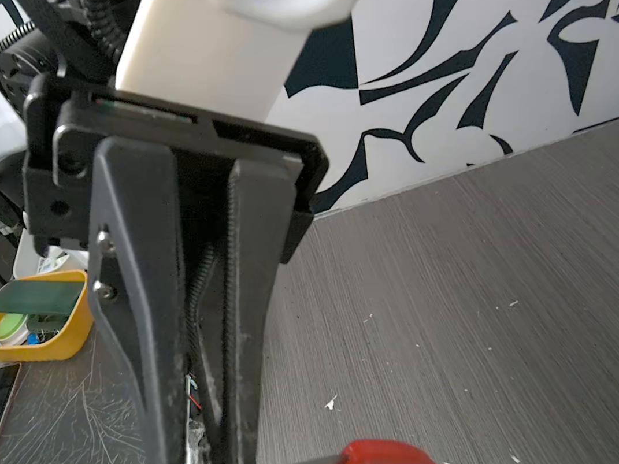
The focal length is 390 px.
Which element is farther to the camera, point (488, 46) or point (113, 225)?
point (488, 46)

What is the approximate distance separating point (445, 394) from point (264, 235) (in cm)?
42.6

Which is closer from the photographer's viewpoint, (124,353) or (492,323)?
(124,353)

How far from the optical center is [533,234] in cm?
60.5

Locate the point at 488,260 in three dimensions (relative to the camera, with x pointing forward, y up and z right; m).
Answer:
(0.587, -0.040, 0.223)

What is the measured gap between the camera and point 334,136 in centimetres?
71.2

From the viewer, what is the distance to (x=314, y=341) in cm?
54.1

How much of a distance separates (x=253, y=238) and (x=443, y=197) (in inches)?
24.36

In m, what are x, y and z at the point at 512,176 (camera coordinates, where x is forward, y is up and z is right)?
(0.690, 0.071, 0.287)

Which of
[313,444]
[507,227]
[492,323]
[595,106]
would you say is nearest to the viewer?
[313,444]

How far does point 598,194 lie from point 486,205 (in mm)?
121

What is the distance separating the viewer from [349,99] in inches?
26.75

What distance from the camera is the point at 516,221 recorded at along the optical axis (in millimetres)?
627

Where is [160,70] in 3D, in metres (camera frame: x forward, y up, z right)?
(0.116, 0.046, -0.046)

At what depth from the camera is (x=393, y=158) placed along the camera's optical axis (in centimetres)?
76.3

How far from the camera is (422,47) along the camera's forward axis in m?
0.66

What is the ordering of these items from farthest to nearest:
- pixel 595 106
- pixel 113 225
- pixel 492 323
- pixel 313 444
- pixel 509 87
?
pixel 595 106 > pixel 509 87 > pixel 492 323 > pixel 313 444 > pixel 113 225

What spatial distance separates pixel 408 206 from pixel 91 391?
578 millimetres

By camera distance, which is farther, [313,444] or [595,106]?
[595,106]

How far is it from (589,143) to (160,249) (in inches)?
29.82

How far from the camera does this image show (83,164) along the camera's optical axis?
10.4 cm

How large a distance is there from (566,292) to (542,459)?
194 mm

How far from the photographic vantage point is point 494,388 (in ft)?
1.53
